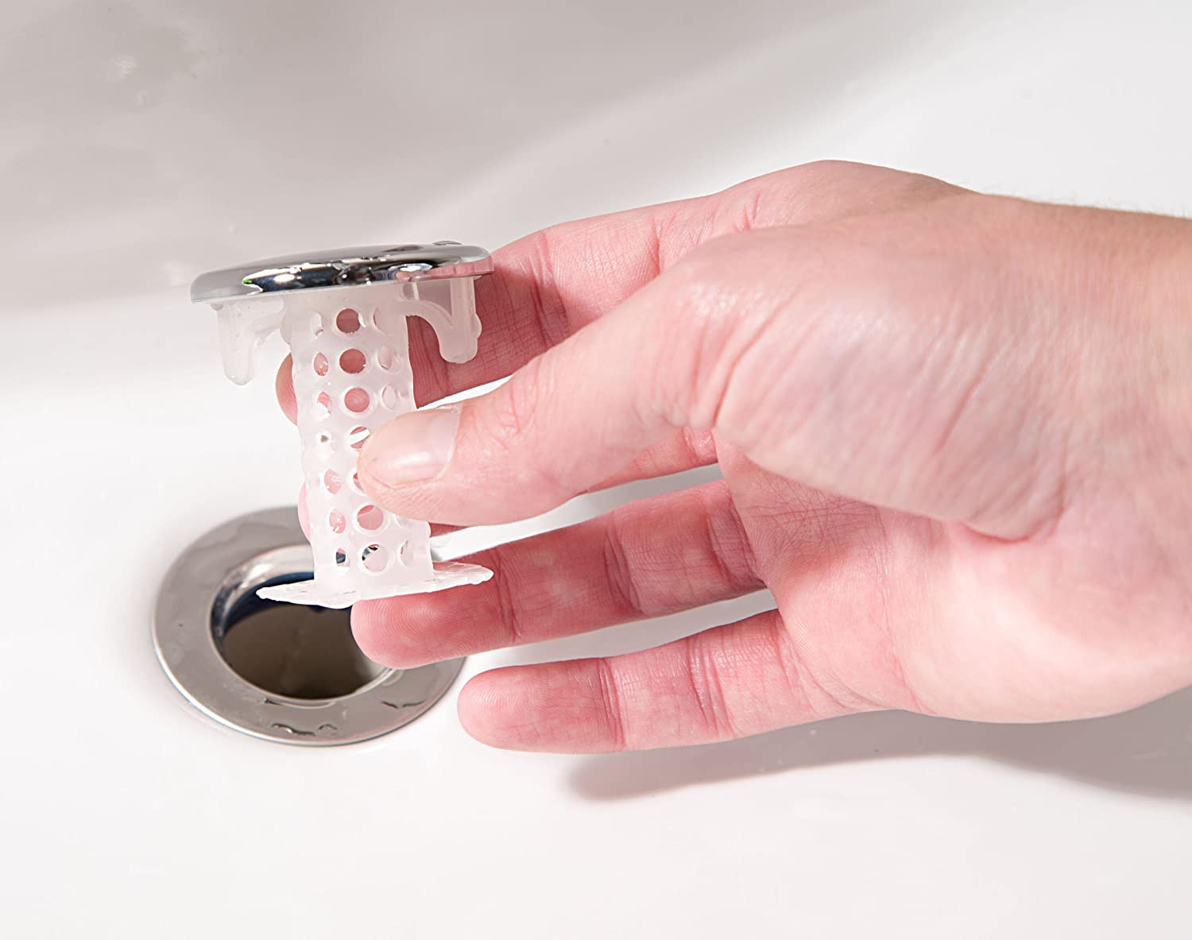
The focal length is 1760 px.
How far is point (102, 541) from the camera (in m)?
0.320
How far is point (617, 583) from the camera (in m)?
0.328
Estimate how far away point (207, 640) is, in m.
0.313
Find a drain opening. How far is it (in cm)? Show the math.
Position in the image: (292, 646)
Opposite edges: (212, 617), (376, 677)
Span in the image = √((376 − 212)² + (677 − 617)²) = 175 px
Actual span ≈ 3.4 cm
Depth = focal length × actual span ÷ span in the image = 1760 × 3.4 ÷ 175 = 34.2 cm
